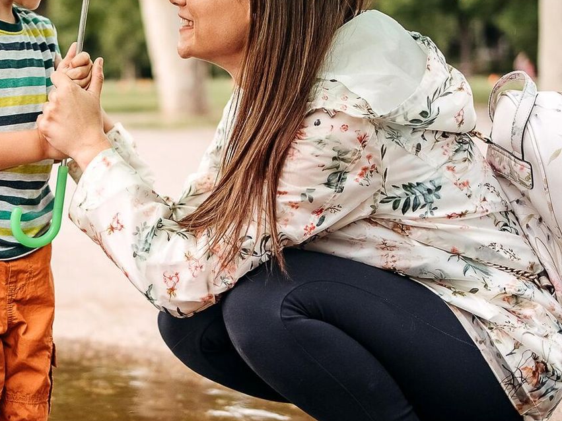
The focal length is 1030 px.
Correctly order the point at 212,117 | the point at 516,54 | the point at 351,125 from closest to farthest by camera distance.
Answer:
the point at 351,125
the point at 212,117
the point at 516,54

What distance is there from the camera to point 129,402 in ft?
11.5

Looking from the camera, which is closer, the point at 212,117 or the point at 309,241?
the point at 309,241

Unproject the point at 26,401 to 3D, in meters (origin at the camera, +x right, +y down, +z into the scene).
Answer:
(-0.60, 0.45, 2.38)

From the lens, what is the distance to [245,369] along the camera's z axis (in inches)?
99.2

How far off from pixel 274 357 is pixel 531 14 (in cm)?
3896

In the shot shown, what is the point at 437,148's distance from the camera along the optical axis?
229 centimetres

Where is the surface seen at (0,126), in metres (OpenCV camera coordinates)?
(-0.64, -0.19, 2.29)

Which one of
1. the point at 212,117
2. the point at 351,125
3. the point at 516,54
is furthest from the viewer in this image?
the point at 516,54

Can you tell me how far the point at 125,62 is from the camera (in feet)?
162

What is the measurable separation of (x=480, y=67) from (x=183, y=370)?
46058mm

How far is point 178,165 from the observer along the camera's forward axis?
9.56m

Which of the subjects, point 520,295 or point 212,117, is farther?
point 212,117

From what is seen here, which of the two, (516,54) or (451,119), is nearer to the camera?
(451,119)

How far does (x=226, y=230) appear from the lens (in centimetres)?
215

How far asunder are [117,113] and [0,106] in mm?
16536

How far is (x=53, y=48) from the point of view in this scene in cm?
254

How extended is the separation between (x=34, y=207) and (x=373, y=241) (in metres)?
0.78

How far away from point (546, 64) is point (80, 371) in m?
11.5

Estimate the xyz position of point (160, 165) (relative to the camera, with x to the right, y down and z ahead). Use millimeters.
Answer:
(-1132, -424, 9636)

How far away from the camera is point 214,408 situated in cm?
346

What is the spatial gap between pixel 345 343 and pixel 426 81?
58 centimetres

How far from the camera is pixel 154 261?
2.15 metres
